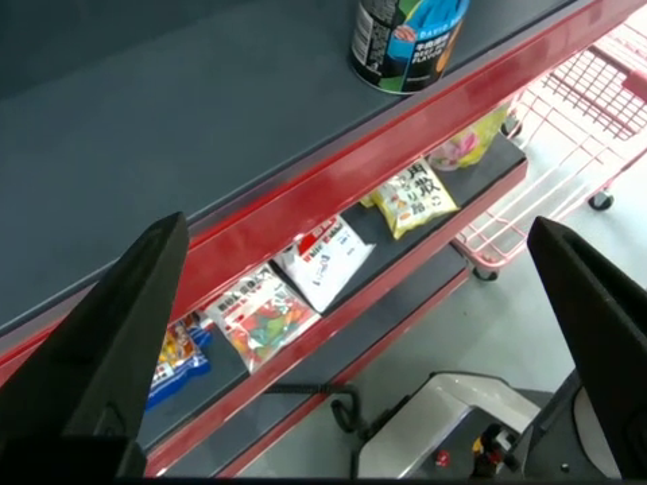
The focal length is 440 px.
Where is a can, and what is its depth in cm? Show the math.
Pixel: (405, 34)
Endpoints: (352, 47), (453, 47)
Size in pixels = 453 - 352 = 101 px
True size ~ 6.4 cm
Depth = focal length * true size / size in pixels = 440 * 6.4 / 101 = 27.9 cm
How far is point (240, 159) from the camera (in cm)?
25.3
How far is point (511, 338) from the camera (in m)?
1.235
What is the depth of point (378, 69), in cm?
28.1
